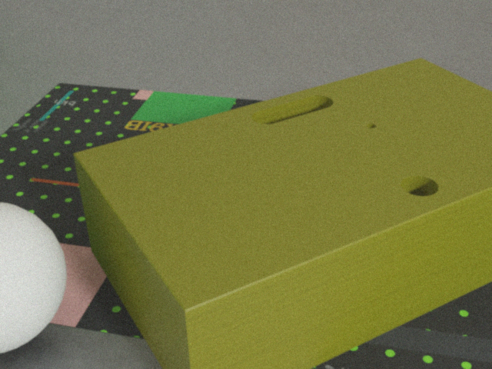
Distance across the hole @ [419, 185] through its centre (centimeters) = 1.4 cm
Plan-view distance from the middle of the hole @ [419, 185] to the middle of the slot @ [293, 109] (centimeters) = 7.9 cm
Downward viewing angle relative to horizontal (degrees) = 33°
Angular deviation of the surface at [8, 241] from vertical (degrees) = 54°
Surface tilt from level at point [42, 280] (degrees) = 76°
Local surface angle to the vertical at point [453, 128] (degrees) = 90°
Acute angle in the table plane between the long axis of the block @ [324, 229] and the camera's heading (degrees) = 61°
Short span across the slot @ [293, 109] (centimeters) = 1.4 cm
